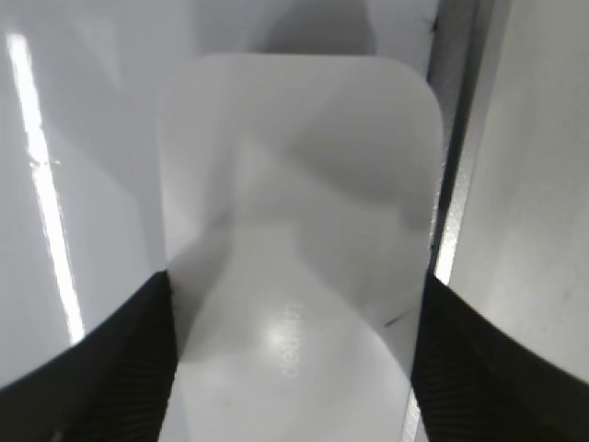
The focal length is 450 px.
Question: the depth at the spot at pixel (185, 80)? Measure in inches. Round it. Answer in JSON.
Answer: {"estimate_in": 4}

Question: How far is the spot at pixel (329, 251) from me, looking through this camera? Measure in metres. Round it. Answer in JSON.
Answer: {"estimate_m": 0.11}

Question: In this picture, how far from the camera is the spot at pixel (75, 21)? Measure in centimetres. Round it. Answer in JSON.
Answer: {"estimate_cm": 13}

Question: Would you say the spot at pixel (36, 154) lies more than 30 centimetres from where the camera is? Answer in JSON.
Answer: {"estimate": false}

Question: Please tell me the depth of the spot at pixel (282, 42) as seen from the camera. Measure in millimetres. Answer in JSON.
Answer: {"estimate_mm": 129}

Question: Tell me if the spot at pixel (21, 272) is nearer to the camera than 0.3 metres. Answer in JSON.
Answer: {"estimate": true}

